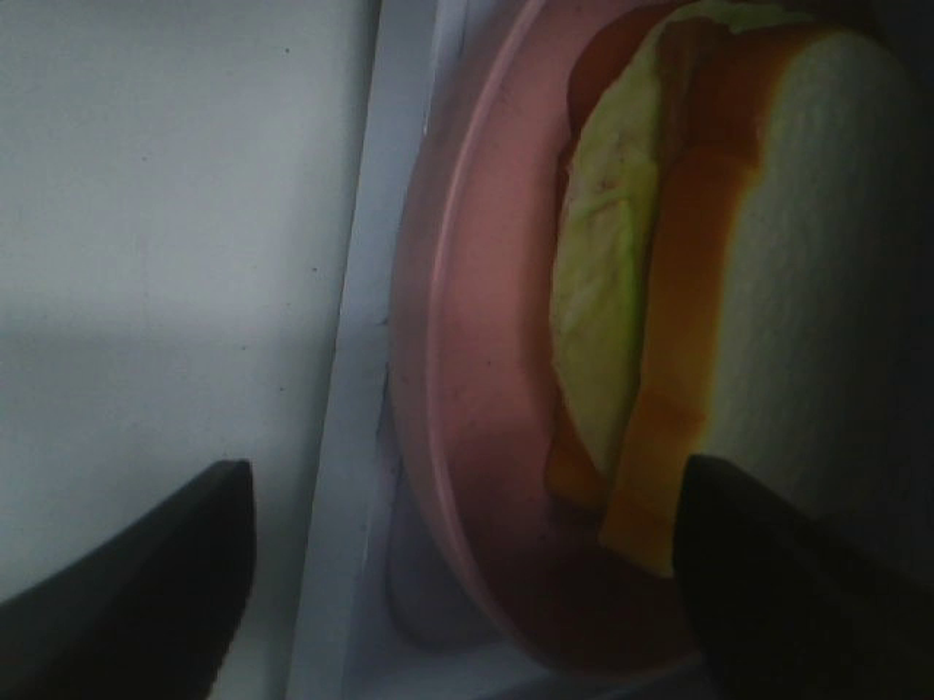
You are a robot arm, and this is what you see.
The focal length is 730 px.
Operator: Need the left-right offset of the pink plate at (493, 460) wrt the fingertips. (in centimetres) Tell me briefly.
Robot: It comes to 0.8 cm to the right.
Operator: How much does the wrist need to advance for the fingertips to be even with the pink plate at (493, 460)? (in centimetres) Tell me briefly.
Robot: About 6.6 cm.
